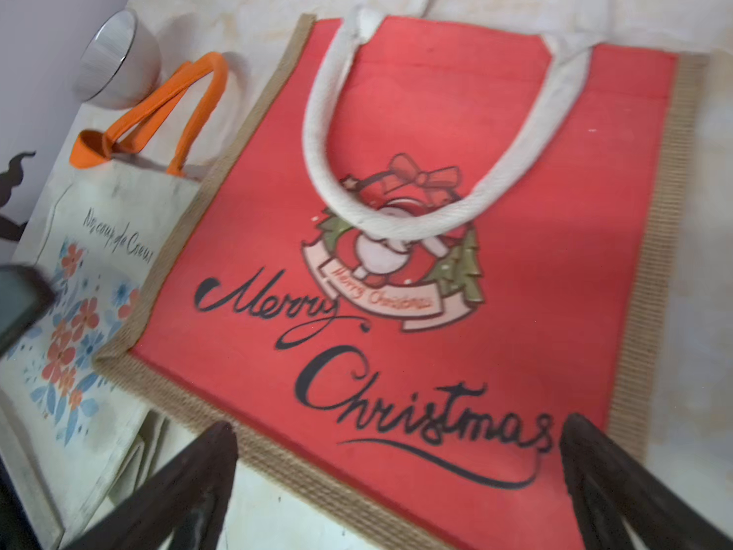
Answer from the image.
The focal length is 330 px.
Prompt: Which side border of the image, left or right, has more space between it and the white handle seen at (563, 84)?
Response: left

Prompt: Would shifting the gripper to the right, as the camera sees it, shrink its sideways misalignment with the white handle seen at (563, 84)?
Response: yes

